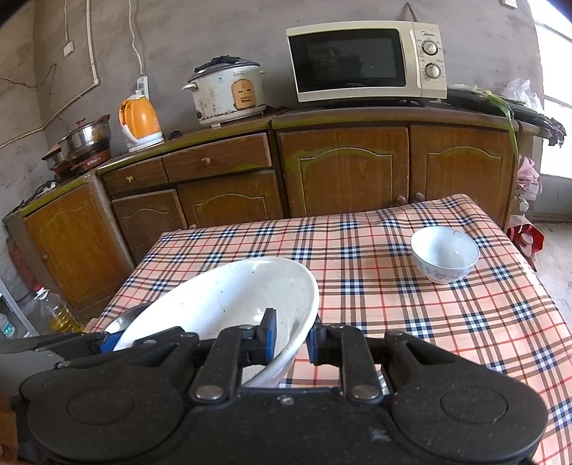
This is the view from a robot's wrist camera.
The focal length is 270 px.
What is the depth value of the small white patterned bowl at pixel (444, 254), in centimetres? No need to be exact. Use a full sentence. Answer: The small white patterned bowl at pixel (444, 254) has a depth from the camera of 44 centimetres.
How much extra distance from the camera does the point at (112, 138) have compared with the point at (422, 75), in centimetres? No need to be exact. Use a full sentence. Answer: The point at (112, 138) sits deeper in the scene than the point at (422, 75), by 65 centimetres.
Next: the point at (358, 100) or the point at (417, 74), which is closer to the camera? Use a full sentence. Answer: Of the point at (358, 100) and the point at (417, 74), the shallower in depth is the point at (417, 74).
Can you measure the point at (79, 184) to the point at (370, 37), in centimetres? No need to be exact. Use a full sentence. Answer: The distance from the point at (79, 184) to the point at (370, 37) is 117 centimetres.
